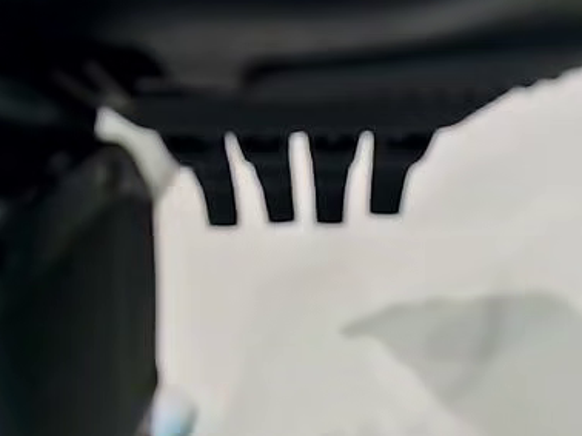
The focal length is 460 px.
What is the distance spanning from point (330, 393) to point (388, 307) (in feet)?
0.214

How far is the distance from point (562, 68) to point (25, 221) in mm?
76

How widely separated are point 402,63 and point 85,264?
0.057 metres

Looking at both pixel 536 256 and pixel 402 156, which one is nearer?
pixel 402 156

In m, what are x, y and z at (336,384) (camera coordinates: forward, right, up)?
(0.287, 0.029, -0.104)

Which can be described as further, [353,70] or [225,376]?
[225,376]

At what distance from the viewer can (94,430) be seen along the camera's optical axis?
0.288 feet

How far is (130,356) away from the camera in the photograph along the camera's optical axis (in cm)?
8.9

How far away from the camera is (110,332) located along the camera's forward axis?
0.275 feet

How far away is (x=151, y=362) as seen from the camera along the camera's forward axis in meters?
0.096

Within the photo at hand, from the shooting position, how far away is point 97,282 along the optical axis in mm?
79

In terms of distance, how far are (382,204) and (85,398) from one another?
84 millimetres

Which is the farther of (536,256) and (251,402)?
(251,402)

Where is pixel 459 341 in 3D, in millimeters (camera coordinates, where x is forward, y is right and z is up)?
(254, 95, -70)

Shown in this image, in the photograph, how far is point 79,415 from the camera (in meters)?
0.084

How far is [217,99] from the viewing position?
0.222 ft

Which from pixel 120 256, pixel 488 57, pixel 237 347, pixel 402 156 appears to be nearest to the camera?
pixel 488 57

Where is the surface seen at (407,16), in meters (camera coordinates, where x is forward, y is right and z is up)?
(0.053, 0.013, 0.023)

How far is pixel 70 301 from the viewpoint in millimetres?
76

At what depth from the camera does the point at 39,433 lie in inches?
3.13

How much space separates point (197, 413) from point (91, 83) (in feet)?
1.070

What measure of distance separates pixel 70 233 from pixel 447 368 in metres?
0.230

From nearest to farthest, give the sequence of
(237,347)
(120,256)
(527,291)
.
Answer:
(120,256) < (527,291) < (237,347)
